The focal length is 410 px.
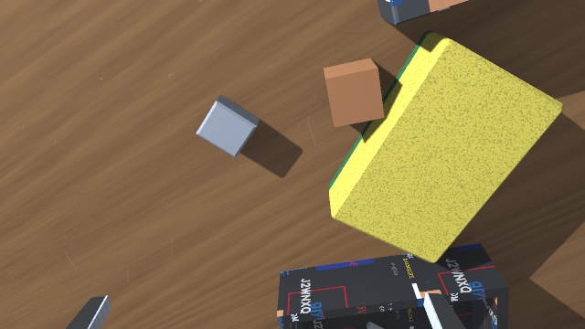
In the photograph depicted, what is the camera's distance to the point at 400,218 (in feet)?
0.759

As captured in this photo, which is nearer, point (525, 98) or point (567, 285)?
point (525, 98)

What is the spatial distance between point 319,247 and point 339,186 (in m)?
0.064

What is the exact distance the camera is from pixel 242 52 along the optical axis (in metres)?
0.230

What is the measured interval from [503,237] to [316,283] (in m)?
0.131

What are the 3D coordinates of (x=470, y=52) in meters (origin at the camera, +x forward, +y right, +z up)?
(0.193, 0.084, 0.053)

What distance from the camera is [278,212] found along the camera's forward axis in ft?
0.899

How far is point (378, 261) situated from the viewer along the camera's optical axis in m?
0.283

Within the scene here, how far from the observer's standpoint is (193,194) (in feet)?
0.885

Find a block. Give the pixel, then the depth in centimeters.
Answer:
[228, 126], 23.3 centimeters

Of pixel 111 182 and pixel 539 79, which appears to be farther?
pixel 111 182

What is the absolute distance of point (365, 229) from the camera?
0.771 feet

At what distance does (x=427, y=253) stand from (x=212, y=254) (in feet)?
0.479

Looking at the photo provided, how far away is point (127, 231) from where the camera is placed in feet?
0.931

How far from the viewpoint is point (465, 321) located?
1.005 ft

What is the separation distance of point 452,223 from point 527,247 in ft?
0.293

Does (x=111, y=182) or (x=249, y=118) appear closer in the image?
(x=249, y=118)

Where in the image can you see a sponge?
(438, 148)

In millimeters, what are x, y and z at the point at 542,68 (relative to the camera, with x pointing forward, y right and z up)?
(229, 141, 54)
